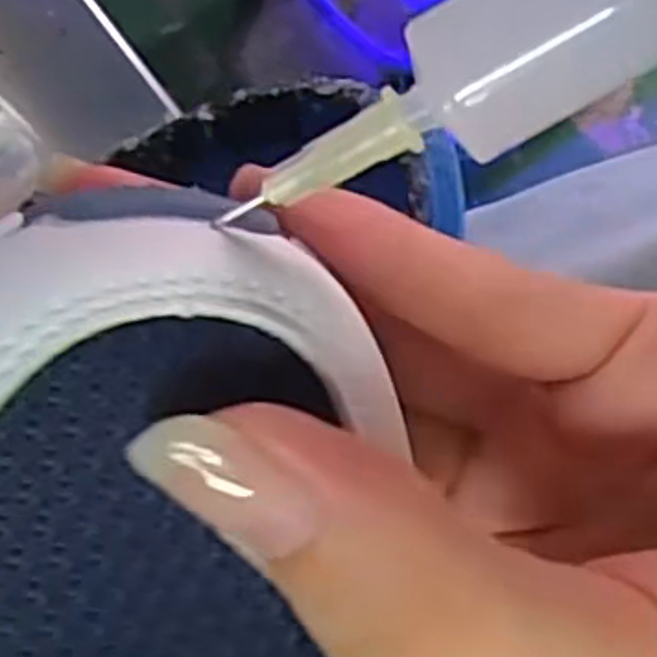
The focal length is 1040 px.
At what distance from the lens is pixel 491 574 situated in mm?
106

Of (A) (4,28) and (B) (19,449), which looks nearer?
(B) (19,449)

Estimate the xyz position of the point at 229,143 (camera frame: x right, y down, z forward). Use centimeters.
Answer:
(-2.1, -4.0, 22.4)

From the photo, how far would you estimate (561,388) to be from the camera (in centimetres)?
14.9

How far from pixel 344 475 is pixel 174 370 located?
0.070 ft

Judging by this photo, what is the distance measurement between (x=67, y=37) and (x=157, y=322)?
20.3 centimetres

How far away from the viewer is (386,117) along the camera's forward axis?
4.30 inches

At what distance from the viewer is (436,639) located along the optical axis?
0.340 ft

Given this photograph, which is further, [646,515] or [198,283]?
[646,515]

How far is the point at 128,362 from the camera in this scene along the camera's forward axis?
108 millimetres

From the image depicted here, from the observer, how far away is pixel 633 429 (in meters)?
0.148

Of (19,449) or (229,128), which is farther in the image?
(229,128)

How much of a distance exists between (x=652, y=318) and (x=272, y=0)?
1.142 meters

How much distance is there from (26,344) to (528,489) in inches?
3.20

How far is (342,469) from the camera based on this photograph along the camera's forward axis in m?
0.103

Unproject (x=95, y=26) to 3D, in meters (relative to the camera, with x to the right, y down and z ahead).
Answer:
(-0.065, -0.084, 0.289)

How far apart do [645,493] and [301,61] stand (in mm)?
1111

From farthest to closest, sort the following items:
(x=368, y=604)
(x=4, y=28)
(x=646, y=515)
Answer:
(x=4, y=28)
(x=646, y=515)
(x=368, y=604)

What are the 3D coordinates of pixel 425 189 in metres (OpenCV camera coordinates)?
(0.019, -0.027, 0.200)

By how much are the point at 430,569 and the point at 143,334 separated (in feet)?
0.122

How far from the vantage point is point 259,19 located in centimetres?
120.8

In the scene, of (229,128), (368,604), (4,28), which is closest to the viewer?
(368,604)

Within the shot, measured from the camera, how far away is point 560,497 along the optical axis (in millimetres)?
155
